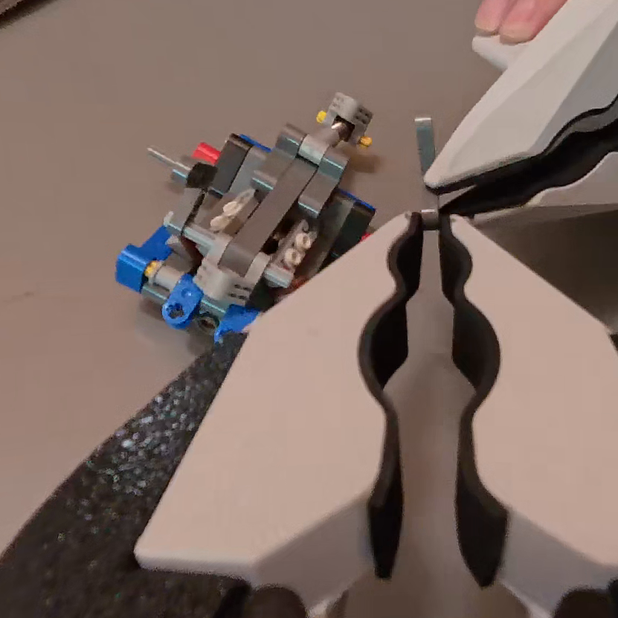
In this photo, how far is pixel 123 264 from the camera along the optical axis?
0.19 metres

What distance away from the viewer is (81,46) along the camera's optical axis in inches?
10.89

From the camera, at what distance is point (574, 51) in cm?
13.1

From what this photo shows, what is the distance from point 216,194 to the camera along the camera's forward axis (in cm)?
21.4

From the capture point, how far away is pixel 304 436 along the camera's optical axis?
81 mm

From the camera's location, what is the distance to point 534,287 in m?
0.10

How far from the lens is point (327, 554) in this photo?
0.226 feet

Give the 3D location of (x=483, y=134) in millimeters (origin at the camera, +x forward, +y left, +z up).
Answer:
(138, -43, 42)

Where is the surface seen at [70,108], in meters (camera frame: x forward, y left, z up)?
(0.255, 0.089, 0.079)

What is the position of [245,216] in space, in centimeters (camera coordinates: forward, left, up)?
(18.8, 1.7, 2.8)

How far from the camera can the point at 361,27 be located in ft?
1.04

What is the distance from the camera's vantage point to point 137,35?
0.29 meters
